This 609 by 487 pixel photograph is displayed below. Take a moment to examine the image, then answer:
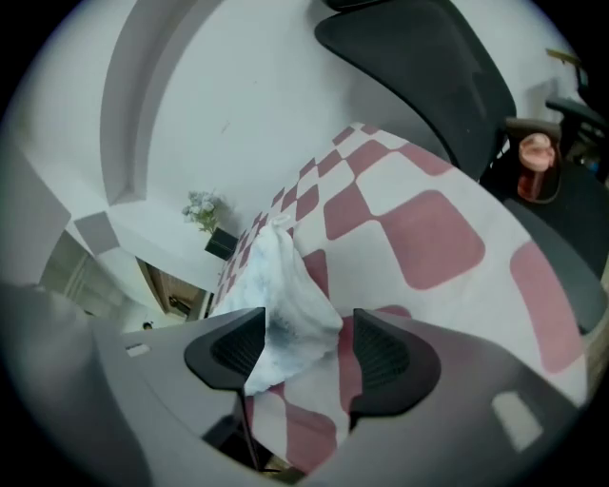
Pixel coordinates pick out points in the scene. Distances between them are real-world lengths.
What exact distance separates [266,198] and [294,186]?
21.5 cm

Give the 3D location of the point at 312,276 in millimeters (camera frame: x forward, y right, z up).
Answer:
(171, 8, -44)

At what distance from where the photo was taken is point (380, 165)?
0.17m

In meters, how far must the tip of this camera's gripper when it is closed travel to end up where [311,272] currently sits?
0.07

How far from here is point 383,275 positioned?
10.8 centimetres

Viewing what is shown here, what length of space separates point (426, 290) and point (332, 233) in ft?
0.40

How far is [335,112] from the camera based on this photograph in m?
0.33

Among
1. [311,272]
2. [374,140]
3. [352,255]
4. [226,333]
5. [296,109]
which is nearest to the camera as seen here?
[226,333]

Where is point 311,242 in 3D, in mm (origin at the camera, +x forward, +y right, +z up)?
(205, 8, -3)

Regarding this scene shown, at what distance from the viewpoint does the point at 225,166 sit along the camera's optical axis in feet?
1.50

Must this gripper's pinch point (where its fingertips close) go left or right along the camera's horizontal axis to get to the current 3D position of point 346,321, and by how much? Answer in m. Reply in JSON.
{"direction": "right", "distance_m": 0.041}

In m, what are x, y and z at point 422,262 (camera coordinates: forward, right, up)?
(0.089, 0.086, -0.016)

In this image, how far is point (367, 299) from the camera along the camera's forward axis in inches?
4.26

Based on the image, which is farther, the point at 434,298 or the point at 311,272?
the point at 311,272

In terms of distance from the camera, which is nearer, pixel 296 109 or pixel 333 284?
pixel 333 284

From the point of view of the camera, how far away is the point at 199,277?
76.4 cm

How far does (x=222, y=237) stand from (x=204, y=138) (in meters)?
0.40

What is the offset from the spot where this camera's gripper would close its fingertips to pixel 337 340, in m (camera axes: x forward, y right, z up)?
(-0.003, 0.033, -0.031)

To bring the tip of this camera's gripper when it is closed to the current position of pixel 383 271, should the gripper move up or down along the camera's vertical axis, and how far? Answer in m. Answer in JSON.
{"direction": "up", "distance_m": 0.027}

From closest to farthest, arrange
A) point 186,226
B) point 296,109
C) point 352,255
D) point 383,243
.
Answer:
point 383,243
point 352,255
point 296,109
point 186,226

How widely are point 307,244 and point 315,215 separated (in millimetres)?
55

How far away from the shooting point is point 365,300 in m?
0.11

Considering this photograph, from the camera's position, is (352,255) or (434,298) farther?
(352,255)

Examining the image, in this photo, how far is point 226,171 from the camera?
1.548 ft

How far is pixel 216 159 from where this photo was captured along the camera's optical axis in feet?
1.42

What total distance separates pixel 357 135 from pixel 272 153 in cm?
28.7

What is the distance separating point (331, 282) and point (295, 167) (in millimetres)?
444
